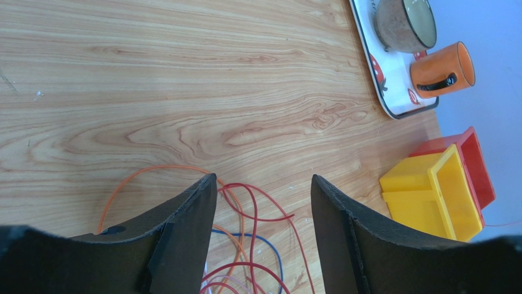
With the camera turning leftward, would whatever is at the centre of the current view leave the shot later or earlier than the brown pot at [405, 21]?

later

Suppose the yellow bin at [426, 195] gets bumped rightward in the photo. Does that move it toward the centre?

no

